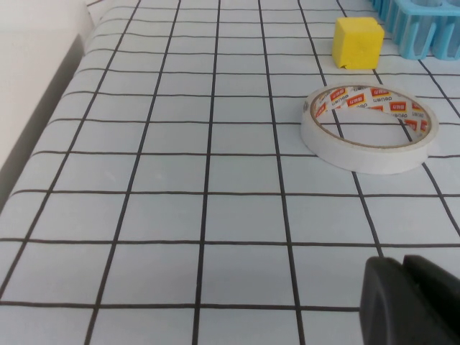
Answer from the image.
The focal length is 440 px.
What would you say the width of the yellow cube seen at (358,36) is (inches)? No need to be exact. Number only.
2
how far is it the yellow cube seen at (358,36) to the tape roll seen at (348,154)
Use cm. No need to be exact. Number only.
16
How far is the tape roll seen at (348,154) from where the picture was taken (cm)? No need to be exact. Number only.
30
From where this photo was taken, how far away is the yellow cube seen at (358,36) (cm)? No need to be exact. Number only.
40
